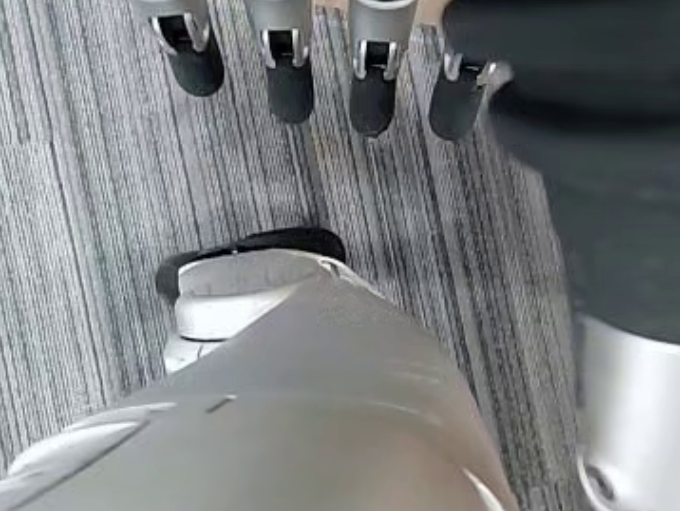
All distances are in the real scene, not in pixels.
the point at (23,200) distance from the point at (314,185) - 0.276 m
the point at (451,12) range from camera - 0.063 m
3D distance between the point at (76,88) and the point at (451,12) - 0.584 m
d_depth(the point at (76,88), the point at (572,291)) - 0.497 m
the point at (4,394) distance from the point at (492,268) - 0.494 m
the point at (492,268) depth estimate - 0.622 m
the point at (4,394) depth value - 0.553 m
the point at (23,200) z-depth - 0.559 m
